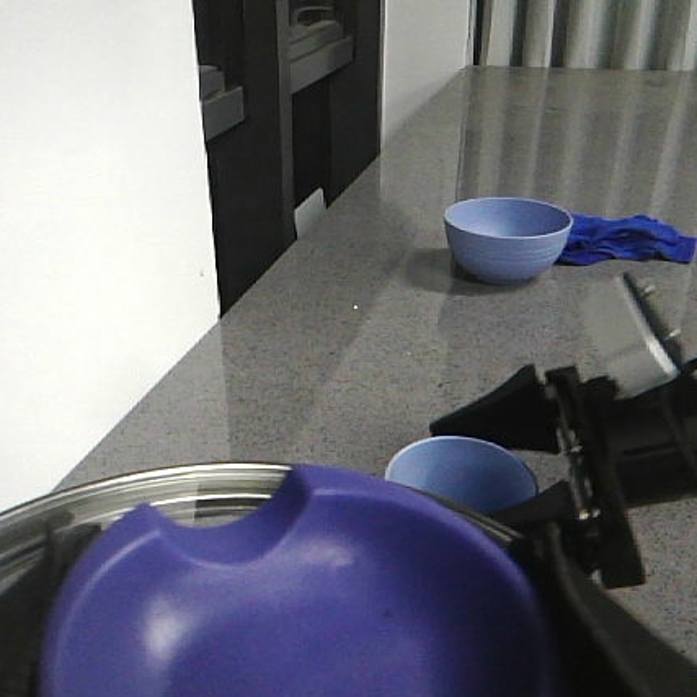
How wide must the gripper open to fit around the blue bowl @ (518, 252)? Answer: The blue bowl @ (518, 252): about 12.9 cm.
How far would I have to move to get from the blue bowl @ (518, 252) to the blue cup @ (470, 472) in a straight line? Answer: That's roughly 46.3 cm.
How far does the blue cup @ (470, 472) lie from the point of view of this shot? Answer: Around 48.8 cm.
